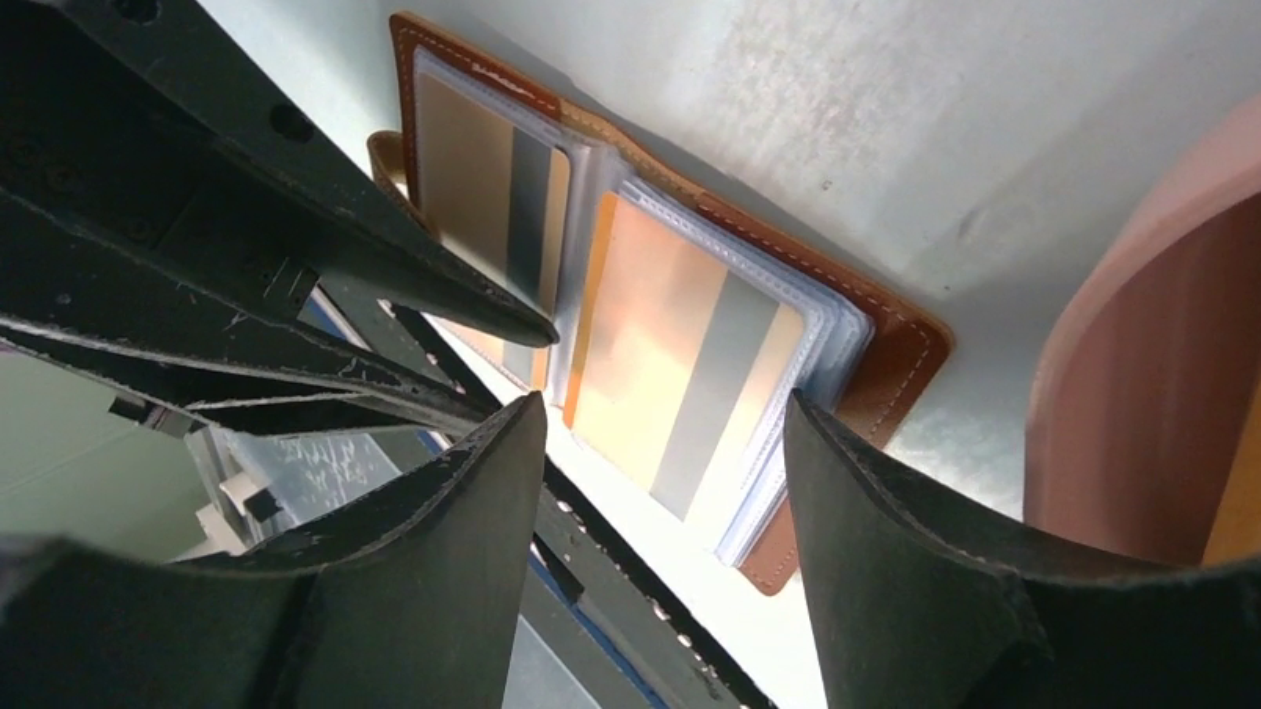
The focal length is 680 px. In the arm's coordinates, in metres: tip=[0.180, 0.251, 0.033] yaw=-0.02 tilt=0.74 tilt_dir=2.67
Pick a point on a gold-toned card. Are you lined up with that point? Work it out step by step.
Gold-toned card: pixel (686, 347)
Going straight down, the gripper lands at: (703, 377)
Offset right in the picture ≈ -0.005 m
Offset up in the picture ≈ 0.006 m
Picture right, in the arm's axes = (cos(yaw), sin(yaw)) = (cos(-0.02), sin(-0.02)) = (1.000, -0.020)
Picture up, in the arm's axes = (-sin(yaw), cos(yaw)) = (0.020, 1.000)
Move = offset right * picture right + offset up * picture up = -0.005 * (1.000, -0.020) + 0.006 * (0.020, 1.000) = (-0.005, 0.006) m
Target = tip + move = (0.180, 0.251) + (-0.005, 0.006) = (0.175, 0.257) m
Distance to move = sqrt((-0.005)^2 + 0.006^2) = 0.008 m
Lined up (within 0.02 m)? 0.008 < 0.02, so yes
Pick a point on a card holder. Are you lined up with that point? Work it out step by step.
Card holder: pixel (907, 349)
Going straight down, the gripper lands at: (703, 377)
Offset right in the picture ≈ 0.043 m
Offset up in the picture ≈ 0.024 m
Picture right, in the arm's axes = (cos(yaw), sin(yaw)) = (cos(-0.02), sin(-0.02)) = (1.000, -0.020)
Picture up, in the arm's axes = (-sin(yaw), cos(yaw)) = (0.020, 1.000)
Move = offset right * picture right + offset up * picture up = 0.043 * (1.000, -0.020) + 0.024 * (0.020, 1.000) = (0.043, 0.023) m
Target = tip + move = (0.180, 0.251) + (0.043, 0.023) = (0.223, 0.274) m
Distance to move = sqrt(0.043^2 + 0.023^2) = 0.049 m
Lined up (within 0.02 m)? 0.049 >= 0.02, so no
